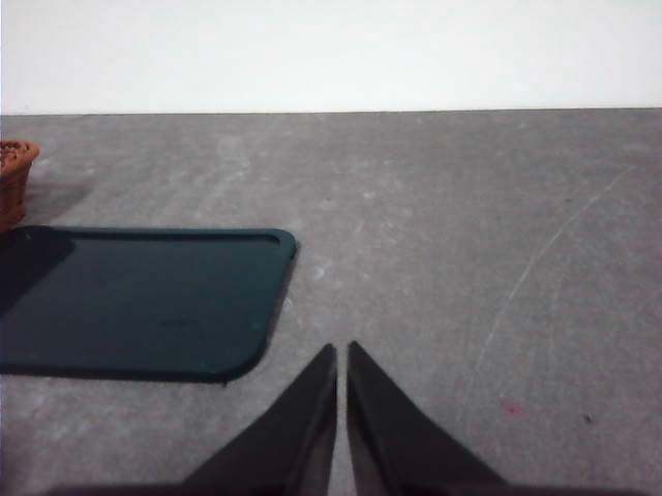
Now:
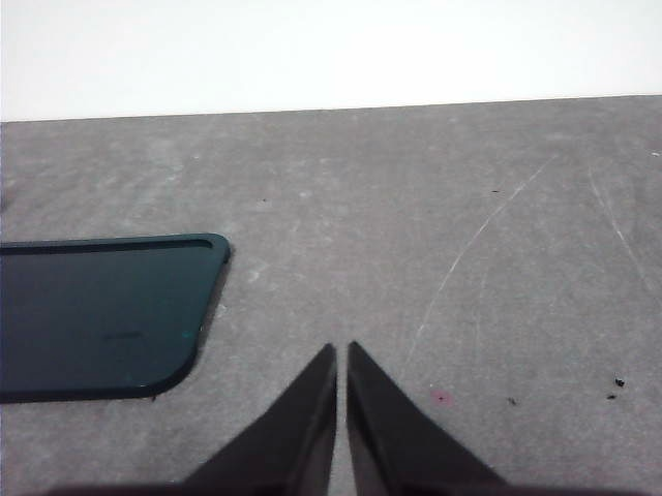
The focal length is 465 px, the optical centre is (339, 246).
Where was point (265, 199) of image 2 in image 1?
[329, 198]
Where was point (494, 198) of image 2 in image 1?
[567, 208]
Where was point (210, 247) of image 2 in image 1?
[276, 242]
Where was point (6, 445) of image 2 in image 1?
[87, 419]
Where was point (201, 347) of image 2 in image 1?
[269, 339]
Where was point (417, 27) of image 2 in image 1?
[488, 30]
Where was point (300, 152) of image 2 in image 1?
[363, 153]
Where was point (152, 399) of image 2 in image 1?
[223, 385]
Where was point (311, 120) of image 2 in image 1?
[374, 121]
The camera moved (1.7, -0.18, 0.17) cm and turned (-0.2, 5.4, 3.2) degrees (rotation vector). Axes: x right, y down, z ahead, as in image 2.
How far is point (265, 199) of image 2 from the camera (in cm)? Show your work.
Same point in image 1: (329, 198)
Lens distortion: small
Corrected for the turn = (329, 198) rotated by (0.2, -5.4, -3.2) degrees = (282, 198)
Disparity in x = 282 - 265 = 17 px
Pixels from centre = 282 - 339 = -57 px
Depth = (focal length · move right - pixels from centre · move ahead) / disparity = (465 · 1.7 - (-57) · 0.17) / 17 = (790.5 - (-9.69)) / 17 = 800.19 / 17 = 47.1 cm
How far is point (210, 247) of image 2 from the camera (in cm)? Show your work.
Same point in image 1: (276, 242)
Lens distortion: small
Corrected for the turn = (276, 242) rotated by (0.2, -5.4, -3.2) degrees = (231, 245)
Disparity in x = 231 - 210 = 21 px
Pixels from centre = 231 - 339 = -108 px
Depth = (focal length · move right - pixels from centre · move ahead) / disparity = (465 · 1.7 - (-108) · 0.17) / 21 = (790.5 - (-18.36)) / 21 = 808.86 / 21 = 38.5 cm
